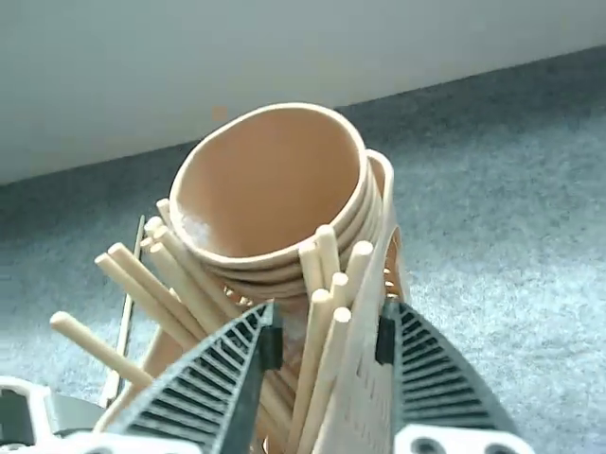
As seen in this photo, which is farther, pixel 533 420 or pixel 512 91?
pixel 512 91

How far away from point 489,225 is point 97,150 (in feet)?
1.655

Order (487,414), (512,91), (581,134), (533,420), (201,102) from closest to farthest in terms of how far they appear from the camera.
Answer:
(487,414) → (533,420) → (581,134) → (512,91) → (201,102)

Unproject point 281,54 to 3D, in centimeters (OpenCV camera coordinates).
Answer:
(-3.0, -18.8, 46.0)

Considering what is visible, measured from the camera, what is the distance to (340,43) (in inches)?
18.02

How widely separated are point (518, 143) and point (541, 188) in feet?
0.201

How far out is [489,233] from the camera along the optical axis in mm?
334

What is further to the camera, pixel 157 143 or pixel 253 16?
pixel 157 143

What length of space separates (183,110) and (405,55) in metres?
0.268

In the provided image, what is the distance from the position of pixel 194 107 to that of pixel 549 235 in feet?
1.322

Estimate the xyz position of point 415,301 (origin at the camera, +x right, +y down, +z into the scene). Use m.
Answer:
(0.078, 0.054, 0.314)

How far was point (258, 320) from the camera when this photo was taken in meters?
0.122

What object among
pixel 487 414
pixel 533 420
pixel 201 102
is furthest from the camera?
pixel 201 102

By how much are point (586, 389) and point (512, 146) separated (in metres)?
0.221

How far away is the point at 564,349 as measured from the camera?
26.7 centimetres

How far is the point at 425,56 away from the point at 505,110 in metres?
0.109

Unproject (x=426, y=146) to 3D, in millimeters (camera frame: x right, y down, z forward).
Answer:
(115, -81, 421)

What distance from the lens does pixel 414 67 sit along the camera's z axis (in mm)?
479

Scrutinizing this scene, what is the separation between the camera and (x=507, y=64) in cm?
46.2

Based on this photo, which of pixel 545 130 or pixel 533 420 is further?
pixel 545 130

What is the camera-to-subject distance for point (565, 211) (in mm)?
328

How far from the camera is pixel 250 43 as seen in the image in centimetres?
45.6

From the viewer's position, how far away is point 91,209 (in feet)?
1.709
